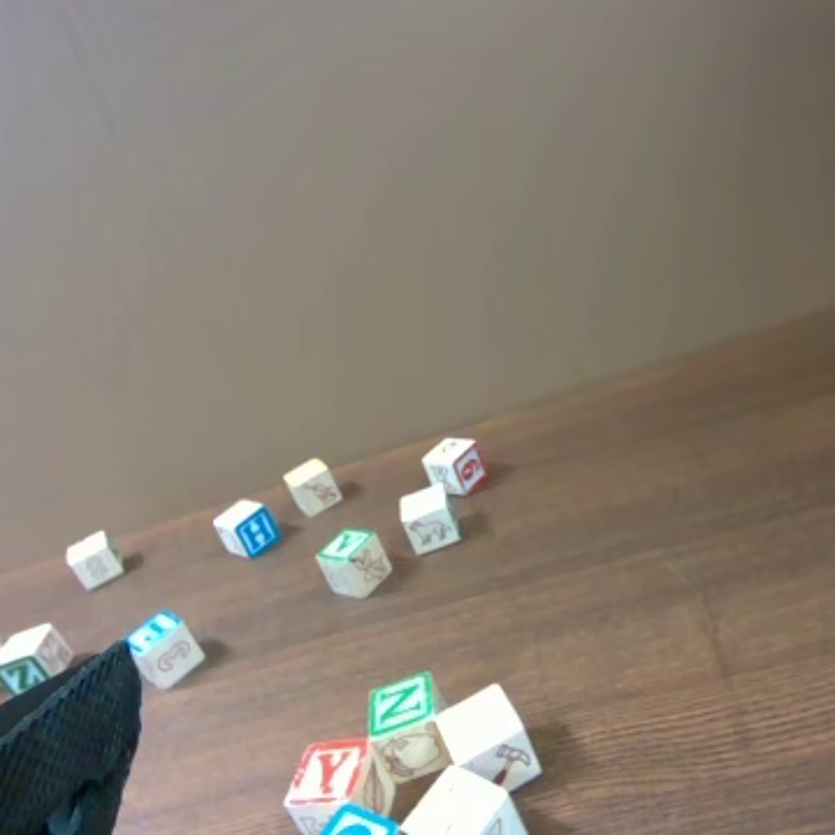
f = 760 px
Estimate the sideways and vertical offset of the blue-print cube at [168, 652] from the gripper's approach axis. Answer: left: 199 mm; down: 238 mm
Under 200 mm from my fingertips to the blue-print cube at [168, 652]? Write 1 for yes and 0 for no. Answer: 0
